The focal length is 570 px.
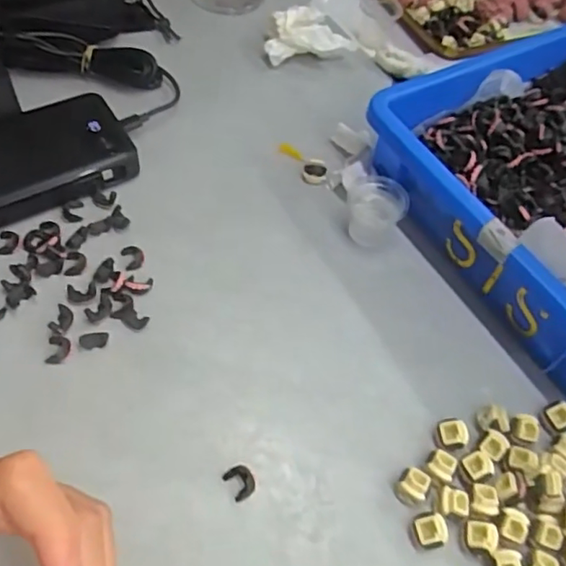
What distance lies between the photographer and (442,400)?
0.325 metres

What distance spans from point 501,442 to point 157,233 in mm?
236

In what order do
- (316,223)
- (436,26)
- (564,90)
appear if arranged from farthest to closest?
1. (436,26)
2. (564,90)
3. (316,223)

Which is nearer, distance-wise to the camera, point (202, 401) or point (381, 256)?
point (202, 401)

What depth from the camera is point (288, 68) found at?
471 mm

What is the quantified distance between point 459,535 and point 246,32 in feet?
1.378

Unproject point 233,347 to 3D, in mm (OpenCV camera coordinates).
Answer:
(-29, 38, 334)

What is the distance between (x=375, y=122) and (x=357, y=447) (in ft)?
0.665

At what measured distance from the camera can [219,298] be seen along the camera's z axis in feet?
1.149

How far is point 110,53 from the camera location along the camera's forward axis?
43.3 centimetres

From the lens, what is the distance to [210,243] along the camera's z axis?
37.1 cm

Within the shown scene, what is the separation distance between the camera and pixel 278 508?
0.946 feet

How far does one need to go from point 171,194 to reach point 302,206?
0.090 meters

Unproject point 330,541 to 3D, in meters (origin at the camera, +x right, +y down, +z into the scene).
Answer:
(0.023, 0.125, 0.282)

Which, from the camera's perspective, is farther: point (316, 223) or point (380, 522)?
point (316, 223)

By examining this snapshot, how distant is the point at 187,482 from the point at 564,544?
7.37 inches

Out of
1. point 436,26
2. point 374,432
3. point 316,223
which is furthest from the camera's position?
point 436,26

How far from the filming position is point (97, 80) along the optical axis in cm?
43.5

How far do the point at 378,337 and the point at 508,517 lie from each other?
0.115 meters

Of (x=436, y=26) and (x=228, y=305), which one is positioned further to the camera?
(x=436, y=26)

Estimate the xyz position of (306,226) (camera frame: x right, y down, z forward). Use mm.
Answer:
(16, -39, 386)

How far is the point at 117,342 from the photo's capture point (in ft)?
1.071

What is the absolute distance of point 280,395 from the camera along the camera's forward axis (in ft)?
1.047
